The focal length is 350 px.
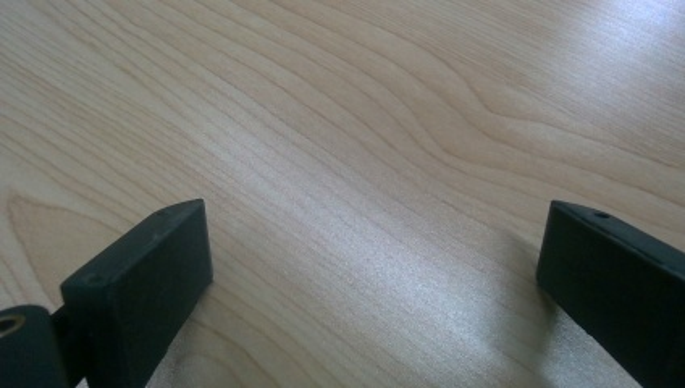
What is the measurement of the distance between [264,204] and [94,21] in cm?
11.7

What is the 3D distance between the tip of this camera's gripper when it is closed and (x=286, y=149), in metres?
0.035

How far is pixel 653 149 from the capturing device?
0.386ft

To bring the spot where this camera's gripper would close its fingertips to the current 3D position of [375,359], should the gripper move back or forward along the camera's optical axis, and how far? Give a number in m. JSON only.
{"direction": "back", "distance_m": 0.023}

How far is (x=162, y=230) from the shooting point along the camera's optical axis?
0.068m

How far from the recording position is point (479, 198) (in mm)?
110

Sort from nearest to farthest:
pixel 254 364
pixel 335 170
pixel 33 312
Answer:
1. pixel 33 312
2. pixel 254 364
3. pixel 335 170

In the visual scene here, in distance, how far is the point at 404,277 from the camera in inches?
3.88

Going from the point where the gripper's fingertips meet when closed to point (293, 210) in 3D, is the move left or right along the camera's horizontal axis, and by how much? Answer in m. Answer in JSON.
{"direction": "left", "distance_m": 0.024}

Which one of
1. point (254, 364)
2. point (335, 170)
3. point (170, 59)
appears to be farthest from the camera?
point (170, 59)

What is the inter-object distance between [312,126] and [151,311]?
7.8 centimetres

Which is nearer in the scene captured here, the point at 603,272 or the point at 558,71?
the point at 603,272

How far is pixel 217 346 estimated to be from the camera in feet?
0.296

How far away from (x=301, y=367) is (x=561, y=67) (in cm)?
14.0

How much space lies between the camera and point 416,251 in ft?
0.335

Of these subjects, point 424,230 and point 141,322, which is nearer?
point 141,322

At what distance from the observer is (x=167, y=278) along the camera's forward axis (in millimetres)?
68

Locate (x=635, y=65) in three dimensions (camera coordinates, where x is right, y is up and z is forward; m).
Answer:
(0.113, 0.049, 0.135)

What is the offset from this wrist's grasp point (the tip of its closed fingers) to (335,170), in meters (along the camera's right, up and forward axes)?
(-0.011, 0.014, 0.002)

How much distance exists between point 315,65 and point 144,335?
0.352 ft

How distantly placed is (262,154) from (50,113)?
80 mm

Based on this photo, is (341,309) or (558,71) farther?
(558,71)

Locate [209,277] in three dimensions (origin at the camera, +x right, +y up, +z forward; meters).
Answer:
(-0.036, -0.023, 0.095)

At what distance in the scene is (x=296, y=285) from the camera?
0.320 feet

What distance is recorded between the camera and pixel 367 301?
0.096 metres

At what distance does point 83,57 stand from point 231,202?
93 millimetres

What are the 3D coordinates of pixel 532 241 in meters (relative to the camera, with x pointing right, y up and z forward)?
(0.056, -0.014, 0.103)
